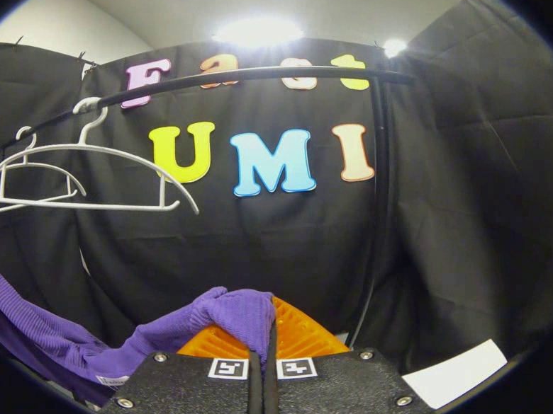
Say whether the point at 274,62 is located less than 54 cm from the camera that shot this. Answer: No.
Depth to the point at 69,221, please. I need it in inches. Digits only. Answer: 30.1
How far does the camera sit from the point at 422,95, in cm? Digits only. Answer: 79.8
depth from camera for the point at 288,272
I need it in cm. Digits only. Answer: 105.2
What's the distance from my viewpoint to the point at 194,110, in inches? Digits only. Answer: 38.7
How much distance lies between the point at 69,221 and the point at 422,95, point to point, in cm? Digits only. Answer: 184.0
